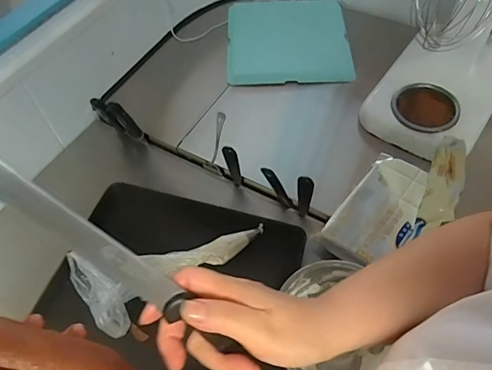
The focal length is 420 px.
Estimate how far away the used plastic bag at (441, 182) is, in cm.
73.2
